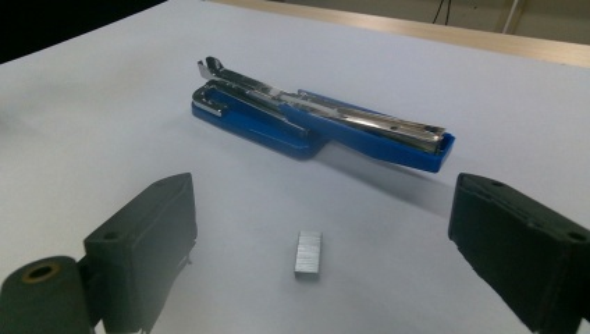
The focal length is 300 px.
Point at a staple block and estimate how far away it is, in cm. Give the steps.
Pixel: (309, 253)
Opposite edges: (306, 277), (310, 231)
Apparent span = √((310 - 306)² + (277 - 231)²) = 46 px
Real span ≈ 2.4 cm
Distance from the camera = focal length × real span / apparent span = 300 × 2.4 / 46 = 15.7 cm
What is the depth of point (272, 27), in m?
0.407
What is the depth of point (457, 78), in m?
0.272
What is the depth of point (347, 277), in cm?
15.4
